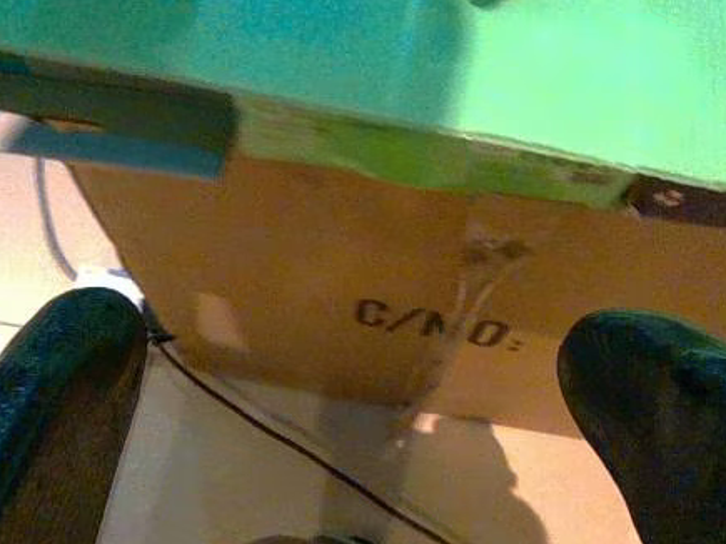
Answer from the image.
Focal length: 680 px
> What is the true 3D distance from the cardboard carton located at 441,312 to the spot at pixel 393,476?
The segment joining the cardboard carton located at 441,312 and the spot at pixel 393,476 has a length of 28.6 cm.
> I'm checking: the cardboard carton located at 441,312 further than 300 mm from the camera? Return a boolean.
True
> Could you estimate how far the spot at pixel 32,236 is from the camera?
From where the picture was taken, the spot at pixel 32,236 is about 74.0 cm away.
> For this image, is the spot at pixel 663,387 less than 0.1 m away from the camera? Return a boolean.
True
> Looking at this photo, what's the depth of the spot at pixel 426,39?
The spot at pixel 426,39 appears at a camera distance of 17.8 cm.
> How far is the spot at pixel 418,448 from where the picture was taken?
From where the picture was taken, the spot at pixel 418,448 is about 67.0 cm away.
